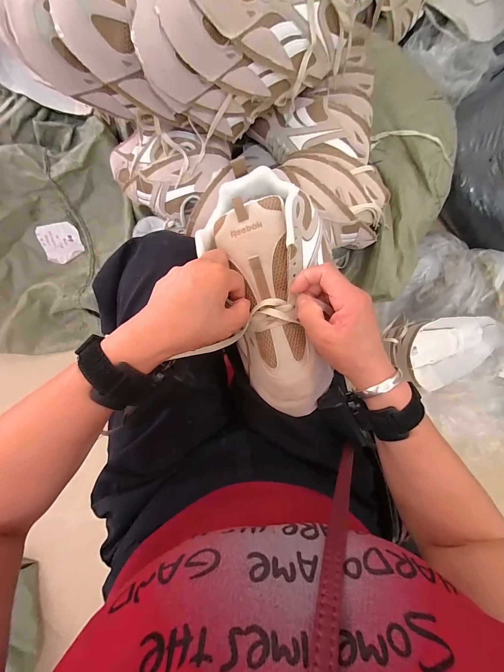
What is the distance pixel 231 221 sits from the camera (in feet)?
0.991

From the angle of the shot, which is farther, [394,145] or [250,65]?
[394,145]

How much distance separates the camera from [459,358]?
2.283 ft

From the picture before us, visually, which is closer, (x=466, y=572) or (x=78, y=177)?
(x=466, y=572)

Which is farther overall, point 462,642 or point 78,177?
point 78,177

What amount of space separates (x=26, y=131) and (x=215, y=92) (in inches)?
22.31

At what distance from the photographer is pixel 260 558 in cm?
17.6

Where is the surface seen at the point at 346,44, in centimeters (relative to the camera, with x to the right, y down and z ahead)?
(12.9, -39.7, 40.1)

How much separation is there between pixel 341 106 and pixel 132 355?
45.2 centimetres

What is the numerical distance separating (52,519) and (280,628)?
86.7cm

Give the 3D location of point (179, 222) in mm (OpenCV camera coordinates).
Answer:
(-124, -192, 499)

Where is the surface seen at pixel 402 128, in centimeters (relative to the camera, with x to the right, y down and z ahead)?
(27.7, -38.0, 54.1)

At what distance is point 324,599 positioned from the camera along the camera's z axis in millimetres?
162

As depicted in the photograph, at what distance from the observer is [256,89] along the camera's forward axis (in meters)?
0.392

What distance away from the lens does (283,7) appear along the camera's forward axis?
1.094ft

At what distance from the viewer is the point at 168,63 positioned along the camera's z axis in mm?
334

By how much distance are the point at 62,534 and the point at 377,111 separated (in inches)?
47.97

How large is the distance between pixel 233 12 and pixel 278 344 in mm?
362

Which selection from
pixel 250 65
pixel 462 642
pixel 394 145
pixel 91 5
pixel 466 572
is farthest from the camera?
pixel 394 145

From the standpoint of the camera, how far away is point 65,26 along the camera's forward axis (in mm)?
306

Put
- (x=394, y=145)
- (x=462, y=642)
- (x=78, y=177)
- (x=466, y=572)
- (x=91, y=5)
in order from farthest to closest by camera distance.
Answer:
(x=78, y=177) > (x=394, y=145) > (x=91, y=5) > (x=466, y=572) > (x=462, y=642)

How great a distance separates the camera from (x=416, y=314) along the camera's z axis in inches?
28.72

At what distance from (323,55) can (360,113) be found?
0.107 m
